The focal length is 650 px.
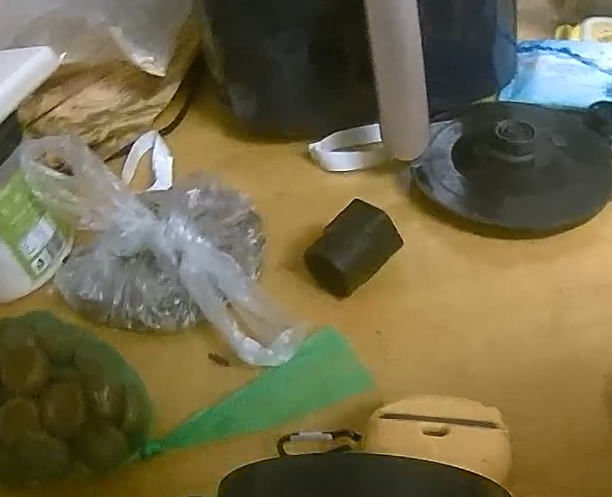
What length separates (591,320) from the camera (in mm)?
334

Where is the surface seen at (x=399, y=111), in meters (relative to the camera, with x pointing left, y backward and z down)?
(-0.056, -0.394, -0.085)

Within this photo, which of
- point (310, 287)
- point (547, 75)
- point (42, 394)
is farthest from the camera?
point (547, 75)

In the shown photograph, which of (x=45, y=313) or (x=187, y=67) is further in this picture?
(x=187, y=67)

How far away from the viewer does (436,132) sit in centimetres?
44.5

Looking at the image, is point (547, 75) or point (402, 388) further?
point (547, 75)

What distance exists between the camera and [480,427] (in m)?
0.26

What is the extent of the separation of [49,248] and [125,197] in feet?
0.23

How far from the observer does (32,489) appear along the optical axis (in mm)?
314

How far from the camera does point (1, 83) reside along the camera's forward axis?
373 millimetres

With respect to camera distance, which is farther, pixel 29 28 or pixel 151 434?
pixel 29 28

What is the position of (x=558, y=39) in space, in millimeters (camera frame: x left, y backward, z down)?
(-213, -520, -190)

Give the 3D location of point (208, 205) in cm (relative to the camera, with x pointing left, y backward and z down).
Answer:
(6.2, -41.3, -2.8)

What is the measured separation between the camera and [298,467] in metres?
0.12

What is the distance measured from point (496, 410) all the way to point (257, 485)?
0.19 m

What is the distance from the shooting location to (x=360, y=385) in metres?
0.33

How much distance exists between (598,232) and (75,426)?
32.3cm

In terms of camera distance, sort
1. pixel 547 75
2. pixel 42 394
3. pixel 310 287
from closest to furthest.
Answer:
1. pixel 42 394
2. pixel 310 287
3. pixel 547 75

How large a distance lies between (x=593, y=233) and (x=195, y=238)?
0.24 metres

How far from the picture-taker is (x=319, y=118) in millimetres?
471

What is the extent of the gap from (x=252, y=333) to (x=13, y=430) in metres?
0.14

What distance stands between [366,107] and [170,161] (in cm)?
15.4

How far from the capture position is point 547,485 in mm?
272
